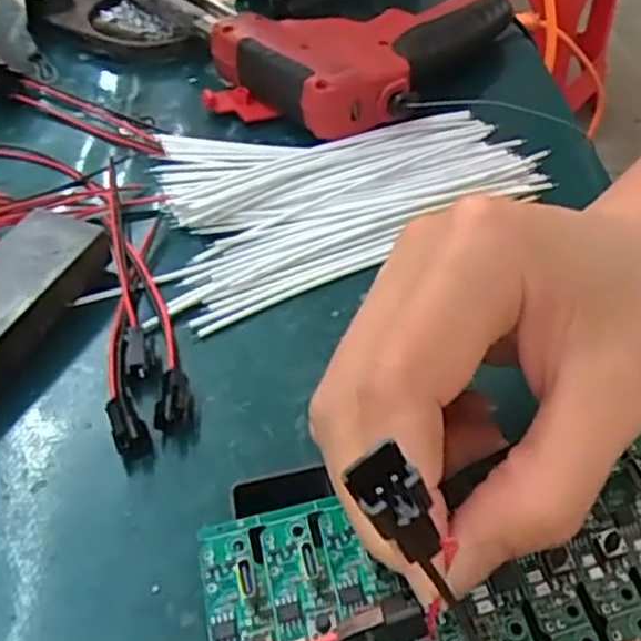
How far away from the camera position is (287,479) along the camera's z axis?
207 millimetres

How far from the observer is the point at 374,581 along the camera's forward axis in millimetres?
185

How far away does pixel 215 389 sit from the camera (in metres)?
0.251

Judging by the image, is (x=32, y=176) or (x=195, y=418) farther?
(x=32, y=176)

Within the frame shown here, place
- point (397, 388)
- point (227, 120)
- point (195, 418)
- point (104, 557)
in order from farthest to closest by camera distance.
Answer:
point (227, 120) > point (195, 418) > point (104, 557) > point (397, 388)

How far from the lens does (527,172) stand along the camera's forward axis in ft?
1.044

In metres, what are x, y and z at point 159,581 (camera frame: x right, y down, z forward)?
(-0.040, 0.066, 0.212)

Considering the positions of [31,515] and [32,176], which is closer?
[31,515]

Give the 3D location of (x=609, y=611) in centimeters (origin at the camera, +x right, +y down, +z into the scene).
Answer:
(6.7, 6.7, 17.9)

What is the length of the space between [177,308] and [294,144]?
0.339ft

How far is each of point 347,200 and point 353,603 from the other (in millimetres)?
164

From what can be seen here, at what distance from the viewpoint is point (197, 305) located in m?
0.272

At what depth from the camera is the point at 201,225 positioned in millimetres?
298

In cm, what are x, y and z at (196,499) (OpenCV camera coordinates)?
(-3.3, 4.9, 22.7)

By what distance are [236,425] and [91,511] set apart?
4.5 cm

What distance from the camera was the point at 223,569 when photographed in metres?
0.189

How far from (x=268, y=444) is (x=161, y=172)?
13.9cm

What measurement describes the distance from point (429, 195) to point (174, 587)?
17.0 cm

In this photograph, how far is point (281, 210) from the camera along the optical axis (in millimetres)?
299

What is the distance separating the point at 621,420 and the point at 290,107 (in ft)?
0.739

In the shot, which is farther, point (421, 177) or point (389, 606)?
point (421, 177)

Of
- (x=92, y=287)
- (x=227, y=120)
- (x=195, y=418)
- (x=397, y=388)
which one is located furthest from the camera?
(x=227, y=120)

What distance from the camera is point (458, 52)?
365 millimetres
